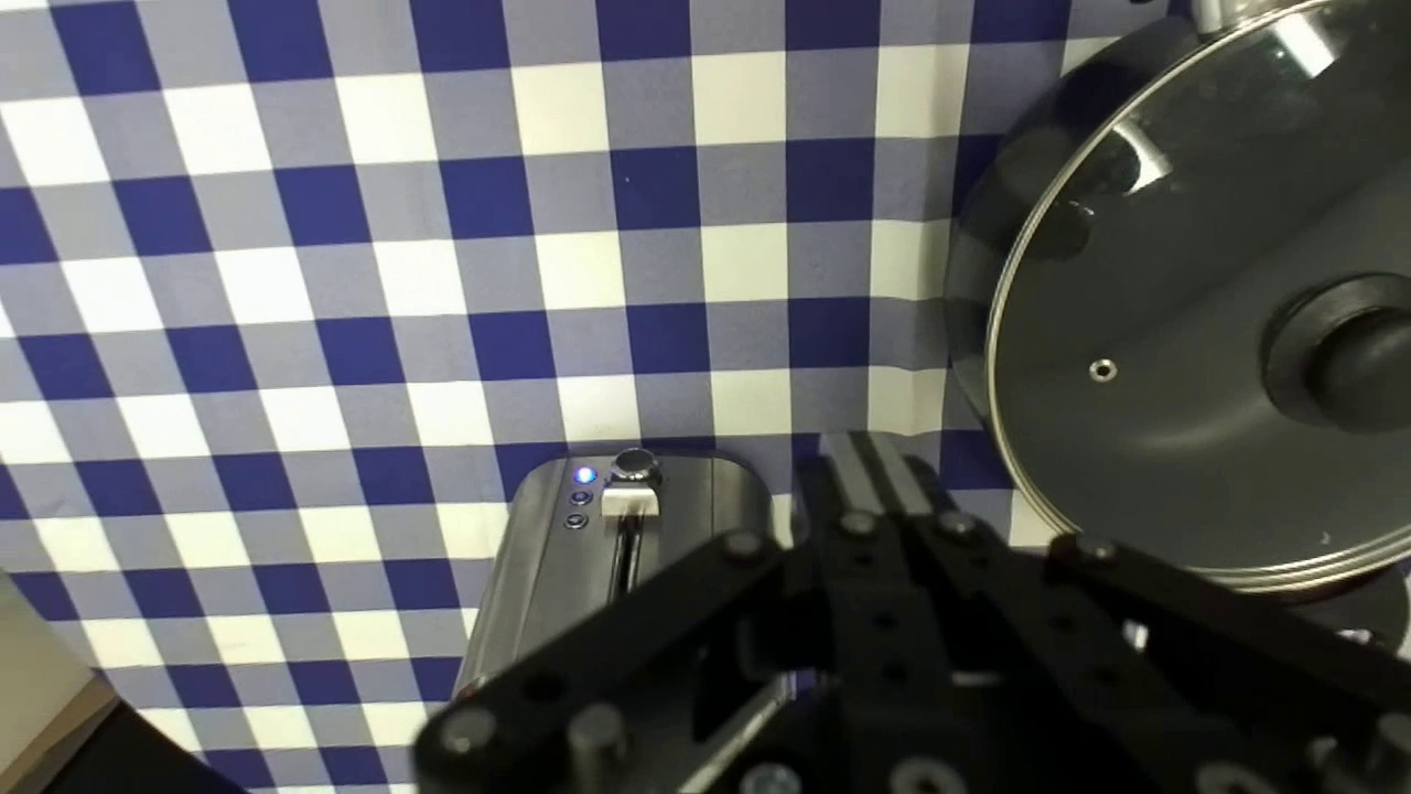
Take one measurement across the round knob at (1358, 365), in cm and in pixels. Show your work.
Real size ≈ 4.0 cm
Endpoints: (1358, 317), (1358, 432)
Apparent size = 432 - 317 = 115 px
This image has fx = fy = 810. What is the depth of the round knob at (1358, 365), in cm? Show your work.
Distance from the camera = focal length * real size / apparent size = 810 * 4.0 / 115 = 28.2 cm
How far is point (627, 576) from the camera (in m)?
0.37
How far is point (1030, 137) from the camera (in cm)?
33.5
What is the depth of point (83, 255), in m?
0.43
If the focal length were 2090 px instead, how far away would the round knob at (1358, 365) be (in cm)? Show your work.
Distance from the camera = focal length * real size / apparent size = 2090 * 4.0 / 115 = 72.7 cm
